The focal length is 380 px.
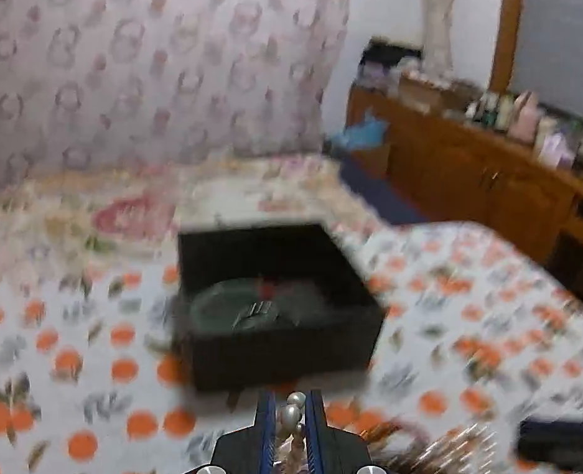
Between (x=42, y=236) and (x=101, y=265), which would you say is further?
(x=42, y=236)

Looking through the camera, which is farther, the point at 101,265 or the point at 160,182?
the point at 160,182

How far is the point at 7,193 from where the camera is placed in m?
1.05

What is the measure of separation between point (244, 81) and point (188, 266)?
194.0 cm

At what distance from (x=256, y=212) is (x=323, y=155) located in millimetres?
599

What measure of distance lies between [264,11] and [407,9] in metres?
0.96

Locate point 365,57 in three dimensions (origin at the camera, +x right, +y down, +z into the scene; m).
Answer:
(0.450, -1.140, 2.187)

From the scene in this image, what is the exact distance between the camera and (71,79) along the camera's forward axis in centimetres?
161.2

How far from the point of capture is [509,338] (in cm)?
31.0

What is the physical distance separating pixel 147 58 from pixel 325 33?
3.270 ft

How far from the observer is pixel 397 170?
6.565ft

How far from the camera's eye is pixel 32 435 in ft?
0.59

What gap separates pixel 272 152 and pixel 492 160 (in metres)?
1.28

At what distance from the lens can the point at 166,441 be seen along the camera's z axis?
0.20m

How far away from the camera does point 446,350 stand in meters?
0.29

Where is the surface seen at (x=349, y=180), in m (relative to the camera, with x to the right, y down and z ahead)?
(0.215, -0.215, 1.407)

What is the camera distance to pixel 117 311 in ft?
0.97

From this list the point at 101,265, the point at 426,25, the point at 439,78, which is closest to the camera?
the point at 101,265

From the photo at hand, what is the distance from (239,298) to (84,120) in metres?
1.89

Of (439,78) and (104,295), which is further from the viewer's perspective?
(439,78)

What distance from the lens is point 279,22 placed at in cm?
191.2

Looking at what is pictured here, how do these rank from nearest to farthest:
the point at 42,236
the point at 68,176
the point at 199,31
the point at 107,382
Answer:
the point at 107,382 < the point at 42,236 < the point at 68,176 < the point at 199,31

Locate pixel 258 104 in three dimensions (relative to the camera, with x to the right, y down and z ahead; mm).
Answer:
(-185, -770, 2110)
